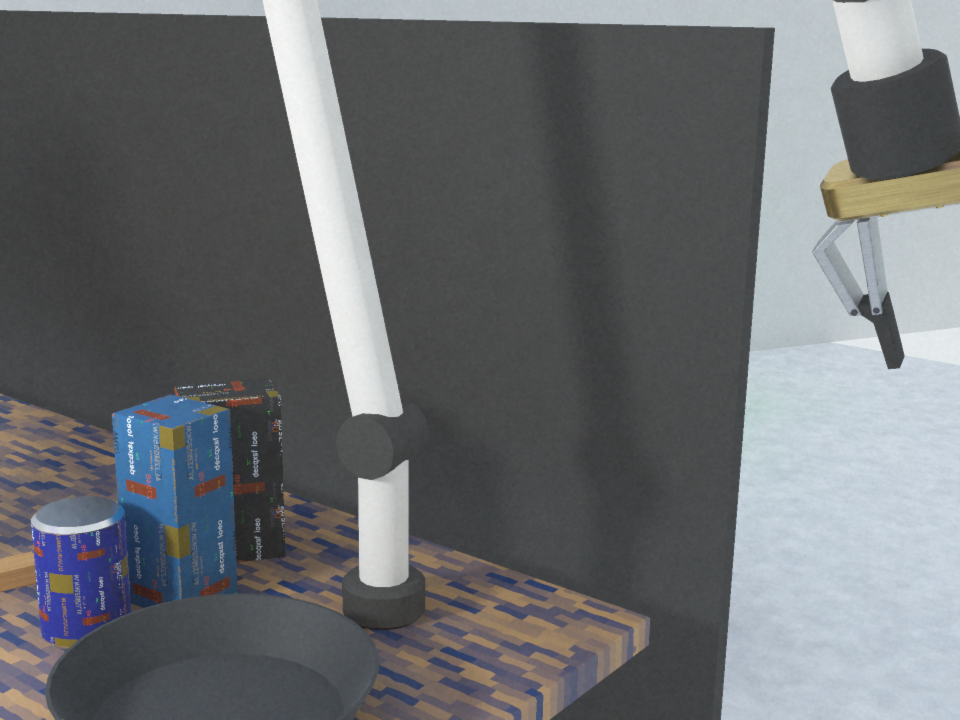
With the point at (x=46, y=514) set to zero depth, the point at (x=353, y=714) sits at -14.4 cm.
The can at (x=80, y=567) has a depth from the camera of 99.9 cm.
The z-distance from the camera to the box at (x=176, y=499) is 103.8 cm.
